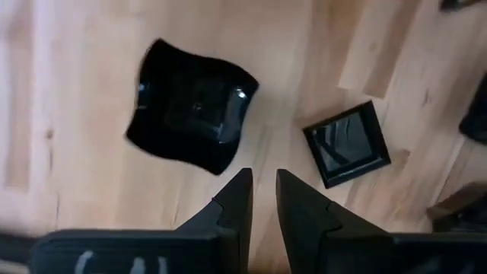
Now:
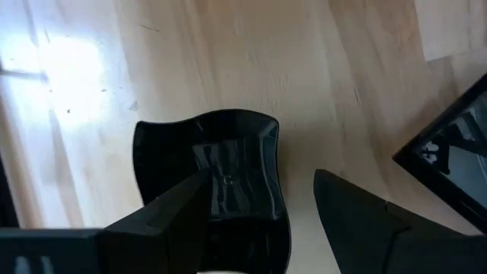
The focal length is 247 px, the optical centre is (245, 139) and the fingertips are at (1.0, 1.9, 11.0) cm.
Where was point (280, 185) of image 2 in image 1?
[242, 125]
